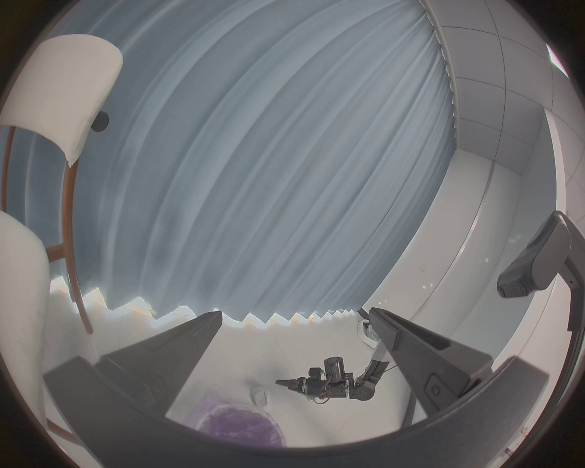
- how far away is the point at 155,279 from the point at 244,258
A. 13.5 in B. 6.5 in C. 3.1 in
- A. 13.5 in
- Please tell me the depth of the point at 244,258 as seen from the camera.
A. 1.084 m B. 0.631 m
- B. 0.631 m
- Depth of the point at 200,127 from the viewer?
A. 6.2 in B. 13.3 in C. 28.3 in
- B. 13.3 in
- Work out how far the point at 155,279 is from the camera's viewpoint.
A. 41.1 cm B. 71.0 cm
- A. 41.1 cm
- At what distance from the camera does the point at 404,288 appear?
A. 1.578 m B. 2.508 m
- A. 1.578 m
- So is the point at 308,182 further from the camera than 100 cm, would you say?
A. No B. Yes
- A. No
